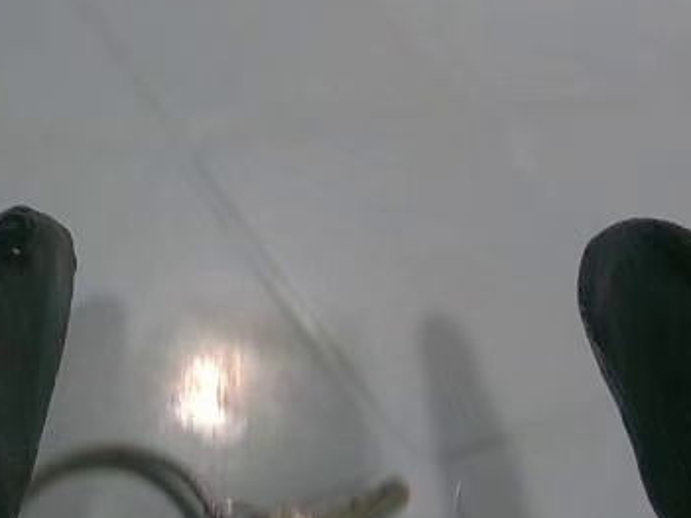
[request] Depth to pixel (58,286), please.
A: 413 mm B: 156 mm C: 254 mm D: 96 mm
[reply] D: 96 mm
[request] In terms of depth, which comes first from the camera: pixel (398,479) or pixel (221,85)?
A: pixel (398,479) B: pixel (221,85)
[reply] A: pixel (398,479)
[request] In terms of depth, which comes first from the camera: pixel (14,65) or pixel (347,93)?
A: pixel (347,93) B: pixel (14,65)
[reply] B: pixel (14,65)
